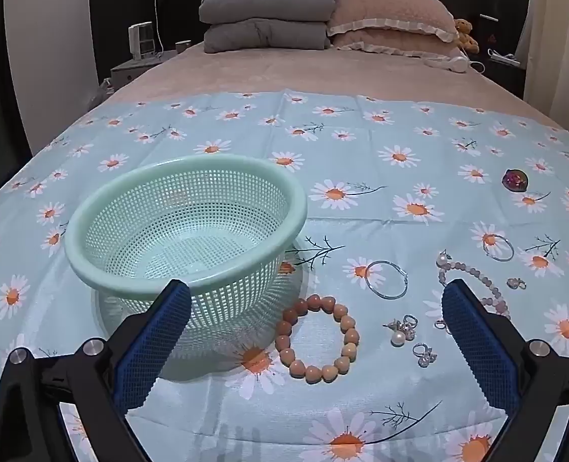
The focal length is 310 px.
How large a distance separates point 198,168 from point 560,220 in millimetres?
494

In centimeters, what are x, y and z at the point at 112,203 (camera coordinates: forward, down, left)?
(27.6, -2.3, 17.3)

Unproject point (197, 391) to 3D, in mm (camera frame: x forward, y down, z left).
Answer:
(207, 123, 68)

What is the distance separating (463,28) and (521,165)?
4.927 ft

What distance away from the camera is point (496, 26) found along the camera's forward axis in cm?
128.5

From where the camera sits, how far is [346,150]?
45.8cm

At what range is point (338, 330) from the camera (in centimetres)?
24.2

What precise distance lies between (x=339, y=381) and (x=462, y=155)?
1.421 feet

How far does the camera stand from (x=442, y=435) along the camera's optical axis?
172 mm

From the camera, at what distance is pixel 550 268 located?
0.264m

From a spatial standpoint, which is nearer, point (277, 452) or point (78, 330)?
point (277, 452)

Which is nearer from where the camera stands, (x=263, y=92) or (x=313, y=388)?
(x=313, y=388)

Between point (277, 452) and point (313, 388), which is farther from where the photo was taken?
point (313, 388)

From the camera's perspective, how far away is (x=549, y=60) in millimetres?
986

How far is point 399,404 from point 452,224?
227 millimetres

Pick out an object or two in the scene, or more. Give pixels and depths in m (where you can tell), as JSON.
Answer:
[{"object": "cloth", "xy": [417, 170], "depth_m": 0.424}, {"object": "basket", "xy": [185, 230], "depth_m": 0.335}, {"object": "orange bracelet", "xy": [317, 338]}]

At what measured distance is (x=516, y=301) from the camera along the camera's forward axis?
242mm

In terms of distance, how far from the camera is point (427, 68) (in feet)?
3.347
